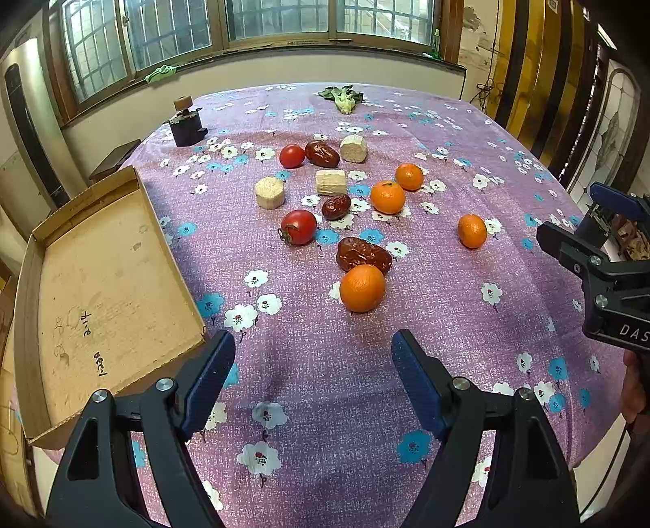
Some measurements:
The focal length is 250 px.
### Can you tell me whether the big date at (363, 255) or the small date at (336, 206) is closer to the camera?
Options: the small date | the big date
the big date

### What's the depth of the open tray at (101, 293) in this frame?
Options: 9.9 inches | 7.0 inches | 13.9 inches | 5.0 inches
7.0 inches

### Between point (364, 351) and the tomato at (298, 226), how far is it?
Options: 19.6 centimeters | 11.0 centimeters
11.0 centimeters

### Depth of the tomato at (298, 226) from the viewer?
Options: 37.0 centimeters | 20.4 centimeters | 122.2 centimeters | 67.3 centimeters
20.4 centimeters

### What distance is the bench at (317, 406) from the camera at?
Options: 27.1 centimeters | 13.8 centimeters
13.8 centimeters

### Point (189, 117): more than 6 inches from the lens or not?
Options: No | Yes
Yes

